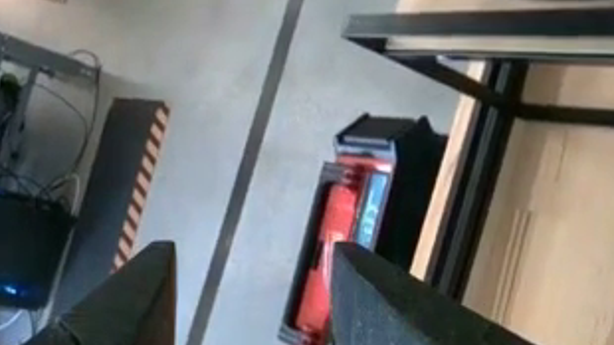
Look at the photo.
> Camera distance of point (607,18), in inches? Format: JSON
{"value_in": 10.2}
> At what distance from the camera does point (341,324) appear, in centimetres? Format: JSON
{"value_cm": 9.9}
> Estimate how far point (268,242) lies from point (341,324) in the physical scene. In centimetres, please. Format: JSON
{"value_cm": 182.5}
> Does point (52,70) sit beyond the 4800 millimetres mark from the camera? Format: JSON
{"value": false}
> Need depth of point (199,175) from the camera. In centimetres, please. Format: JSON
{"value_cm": 223.8}
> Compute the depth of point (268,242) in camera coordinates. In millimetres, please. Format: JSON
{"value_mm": 1911}
